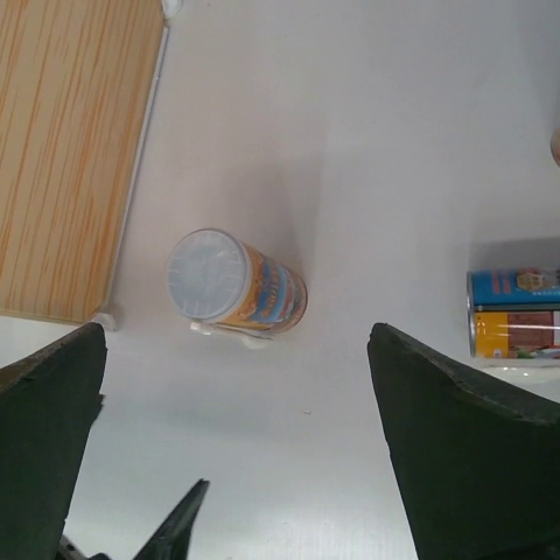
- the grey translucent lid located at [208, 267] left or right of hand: Left.
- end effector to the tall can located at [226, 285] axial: 11 centimetres.
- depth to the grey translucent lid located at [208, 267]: 31 centimetres.
